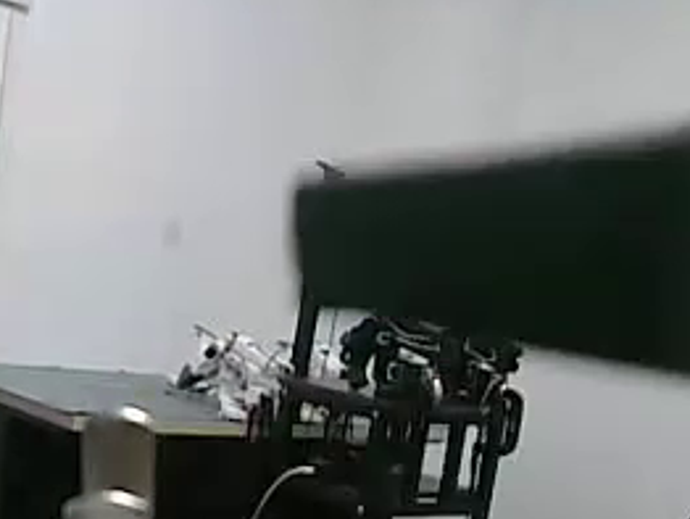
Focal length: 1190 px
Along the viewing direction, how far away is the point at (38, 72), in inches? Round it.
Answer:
about 67 in
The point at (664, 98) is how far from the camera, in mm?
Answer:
about 1960 mm
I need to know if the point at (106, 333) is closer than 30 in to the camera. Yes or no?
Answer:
no
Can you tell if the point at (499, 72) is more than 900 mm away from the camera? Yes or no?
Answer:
yes
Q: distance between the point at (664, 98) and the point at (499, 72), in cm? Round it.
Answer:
about 32 cm
